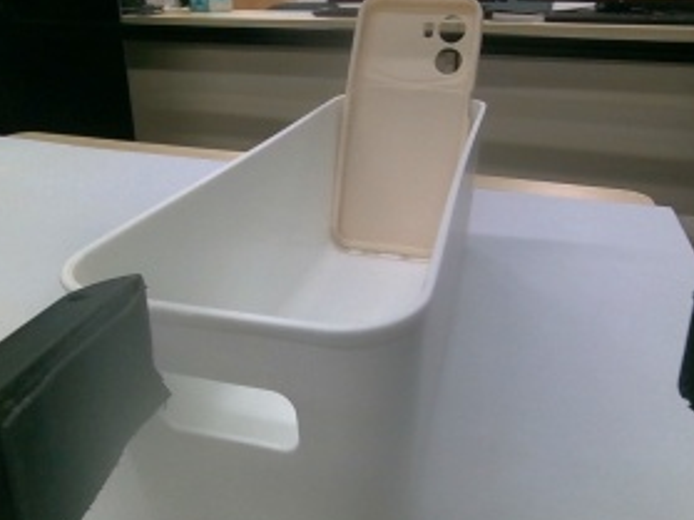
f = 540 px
- the surface at (289, 55) distance from lens: 158cm
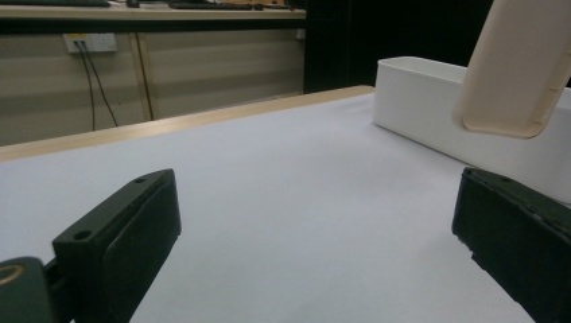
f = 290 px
- the surface at (245, 267) distance from lens: 21cm
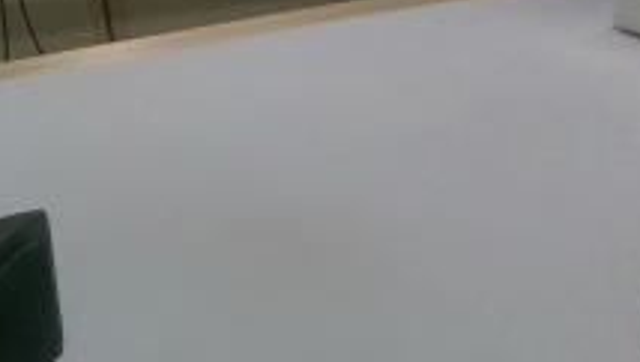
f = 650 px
- the surface at (231, 181) distance from lens: 30cm
